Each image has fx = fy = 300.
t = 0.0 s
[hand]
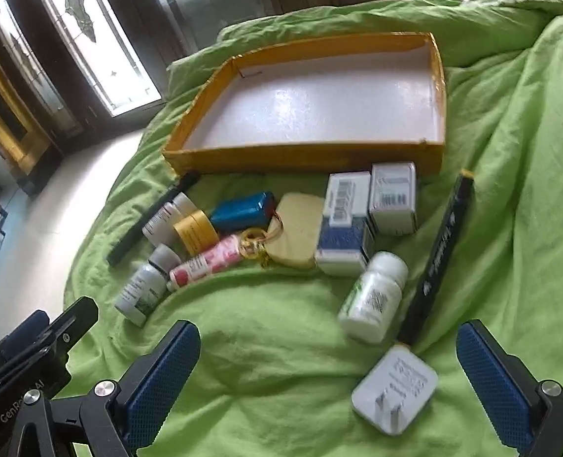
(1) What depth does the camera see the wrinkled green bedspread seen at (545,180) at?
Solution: 0.138 m
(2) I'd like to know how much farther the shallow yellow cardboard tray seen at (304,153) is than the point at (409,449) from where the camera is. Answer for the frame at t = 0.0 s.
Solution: 0.134 m
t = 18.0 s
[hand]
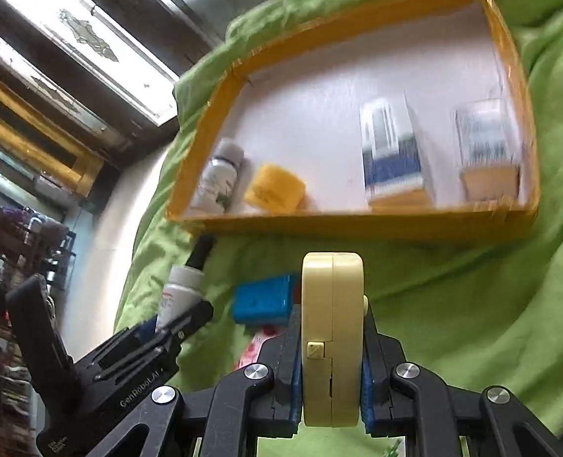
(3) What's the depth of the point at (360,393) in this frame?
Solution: 0.082 m
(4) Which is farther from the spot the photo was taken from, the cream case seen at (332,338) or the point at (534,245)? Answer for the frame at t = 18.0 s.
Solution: The point at (534,245)
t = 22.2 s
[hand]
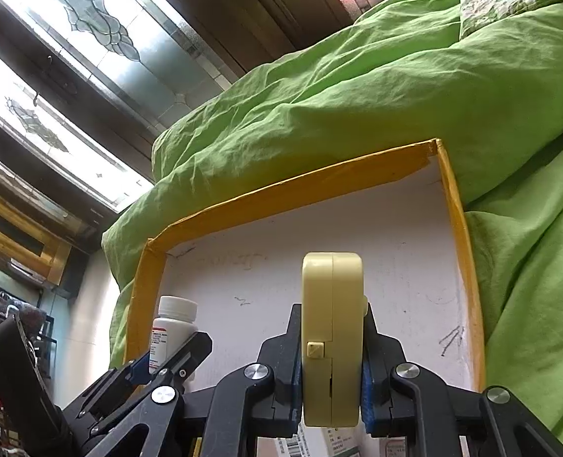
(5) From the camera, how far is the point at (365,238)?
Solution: 0.198 m
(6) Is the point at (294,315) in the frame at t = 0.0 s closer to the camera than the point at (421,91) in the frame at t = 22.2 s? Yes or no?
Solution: No
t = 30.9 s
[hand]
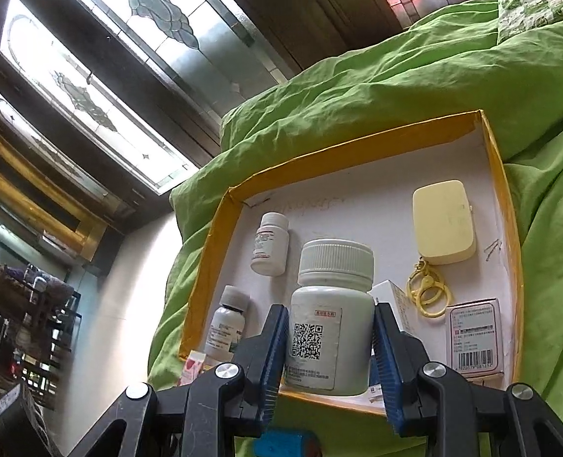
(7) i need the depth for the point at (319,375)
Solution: 0.095 m
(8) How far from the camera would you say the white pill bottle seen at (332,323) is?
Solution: 0.099 m
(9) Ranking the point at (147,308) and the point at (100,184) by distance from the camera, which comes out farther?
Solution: The point at (100,184)
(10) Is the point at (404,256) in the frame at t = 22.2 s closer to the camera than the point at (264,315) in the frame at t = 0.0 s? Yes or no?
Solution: Yes
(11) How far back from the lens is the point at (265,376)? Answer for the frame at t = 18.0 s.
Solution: 0.077 m
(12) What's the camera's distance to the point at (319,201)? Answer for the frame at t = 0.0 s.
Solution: 0.258 m
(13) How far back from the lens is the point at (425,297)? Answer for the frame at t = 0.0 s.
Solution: 0.180 m
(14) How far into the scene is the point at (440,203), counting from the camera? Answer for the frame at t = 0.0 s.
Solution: 0.230 m
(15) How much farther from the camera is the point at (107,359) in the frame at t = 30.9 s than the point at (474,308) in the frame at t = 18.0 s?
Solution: 1.551 m
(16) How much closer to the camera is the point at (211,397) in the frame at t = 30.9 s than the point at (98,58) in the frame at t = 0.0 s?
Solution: 1.254 m
